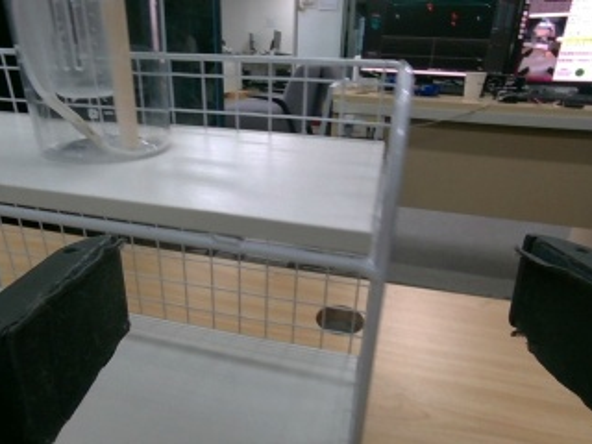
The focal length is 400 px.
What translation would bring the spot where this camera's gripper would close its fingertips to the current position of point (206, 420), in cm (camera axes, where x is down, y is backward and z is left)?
(13.7, -17.4, 7.0)

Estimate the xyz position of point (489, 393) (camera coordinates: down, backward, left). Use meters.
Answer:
(0.139, -0.330, -0.157)

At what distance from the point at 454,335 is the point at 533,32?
1.73 metres

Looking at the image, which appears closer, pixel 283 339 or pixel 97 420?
pixel 97 420

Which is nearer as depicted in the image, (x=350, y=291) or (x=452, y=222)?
(x=350, y=291)

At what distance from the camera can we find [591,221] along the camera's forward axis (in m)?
1.47

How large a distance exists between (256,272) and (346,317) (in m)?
0.13

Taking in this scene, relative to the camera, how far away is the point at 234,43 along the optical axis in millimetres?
4529

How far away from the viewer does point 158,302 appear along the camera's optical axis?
42.2 centimetres

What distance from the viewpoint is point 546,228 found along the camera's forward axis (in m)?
2.16

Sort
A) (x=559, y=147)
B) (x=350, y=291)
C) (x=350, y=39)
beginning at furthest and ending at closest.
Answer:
(x=350, y=39) → (x=559, y=147) → (x=350, y=291)

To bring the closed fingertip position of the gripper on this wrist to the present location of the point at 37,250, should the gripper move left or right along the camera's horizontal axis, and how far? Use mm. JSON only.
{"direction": "left", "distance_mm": 358}

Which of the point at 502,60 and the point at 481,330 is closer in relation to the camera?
the point at 481,330

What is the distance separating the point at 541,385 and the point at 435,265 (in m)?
1.80

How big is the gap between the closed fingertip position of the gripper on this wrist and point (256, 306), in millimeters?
322

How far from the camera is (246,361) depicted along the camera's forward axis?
0.34 meters

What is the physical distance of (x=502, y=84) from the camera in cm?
169.2

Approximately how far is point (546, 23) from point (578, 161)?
2.041ft

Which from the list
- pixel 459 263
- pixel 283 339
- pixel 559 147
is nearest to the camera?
pixel 283 339

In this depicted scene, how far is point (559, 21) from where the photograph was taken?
1.60m

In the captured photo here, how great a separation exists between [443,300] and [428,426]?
6.75 inches

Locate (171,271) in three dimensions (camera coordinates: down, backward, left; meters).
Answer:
(0.059, -0.482, 0.151)

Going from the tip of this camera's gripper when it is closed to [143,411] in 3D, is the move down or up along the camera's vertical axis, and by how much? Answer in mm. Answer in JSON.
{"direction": "down", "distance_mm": 134}

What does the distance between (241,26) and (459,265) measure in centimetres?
366.4

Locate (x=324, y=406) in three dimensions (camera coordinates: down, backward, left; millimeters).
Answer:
(138, -300, -21)

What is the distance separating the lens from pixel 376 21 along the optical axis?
1828mm

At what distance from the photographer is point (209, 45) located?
71.59 inches
